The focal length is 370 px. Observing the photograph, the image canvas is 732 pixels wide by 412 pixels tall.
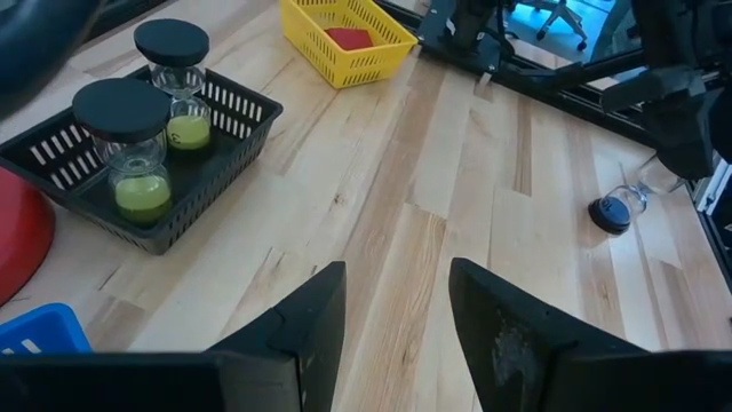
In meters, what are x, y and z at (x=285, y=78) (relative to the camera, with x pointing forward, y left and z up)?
(0.420, 0.095, 0.149)

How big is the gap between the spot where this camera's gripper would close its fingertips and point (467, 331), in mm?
25

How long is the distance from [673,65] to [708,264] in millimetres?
245

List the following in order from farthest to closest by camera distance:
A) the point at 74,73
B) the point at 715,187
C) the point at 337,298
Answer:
the point at 715,187
the point at 74,73
the point at 337,298

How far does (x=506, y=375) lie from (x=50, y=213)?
0.307 meters

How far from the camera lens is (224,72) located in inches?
15.74

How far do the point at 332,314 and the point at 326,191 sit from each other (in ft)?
0.851

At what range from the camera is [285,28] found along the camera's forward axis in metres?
0.458

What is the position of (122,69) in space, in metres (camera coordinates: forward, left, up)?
(0.363, 0.244, 0.139)

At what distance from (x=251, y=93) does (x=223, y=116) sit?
4.4 centimetres

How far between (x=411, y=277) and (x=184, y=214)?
17.5 cm

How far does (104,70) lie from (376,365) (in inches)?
14.61

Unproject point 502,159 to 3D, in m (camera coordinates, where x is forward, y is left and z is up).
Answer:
(0.432, -0.157, 0.058)

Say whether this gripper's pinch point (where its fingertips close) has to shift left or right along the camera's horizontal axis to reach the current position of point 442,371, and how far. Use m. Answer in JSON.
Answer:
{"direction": "right", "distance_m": 0.042}

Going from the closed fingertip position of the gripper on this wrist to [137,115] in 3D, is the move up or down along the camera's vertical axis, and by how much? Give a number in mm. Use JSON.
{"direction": "up", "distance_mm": 71}

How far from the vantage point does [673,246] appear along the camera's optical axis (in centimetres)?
41.4

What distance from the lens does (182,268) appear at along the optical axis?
10.18 inches

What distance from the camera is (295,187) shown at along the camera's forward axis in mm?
328

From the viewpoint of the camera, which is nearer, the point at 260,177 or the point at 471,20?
the point at 260,177

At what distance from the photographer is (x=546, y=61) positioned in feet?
2.049

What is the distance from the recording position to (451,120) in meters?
0.453

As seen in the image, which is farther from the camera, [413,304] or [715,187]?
[715,187]

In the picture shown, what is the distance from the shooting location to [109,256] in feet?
0.821

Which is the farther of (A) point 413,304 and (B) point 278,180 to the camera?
(B) point 278,180

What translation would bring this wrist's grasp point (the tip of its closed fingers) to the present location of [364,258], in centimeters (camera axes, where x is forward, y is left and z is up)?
(19.2, 1.4, -2.0)

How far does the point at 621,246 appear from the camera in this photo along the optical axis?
39.2cm

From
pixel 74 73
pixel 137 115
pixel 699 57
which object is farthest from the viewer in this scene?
pixel 74 73
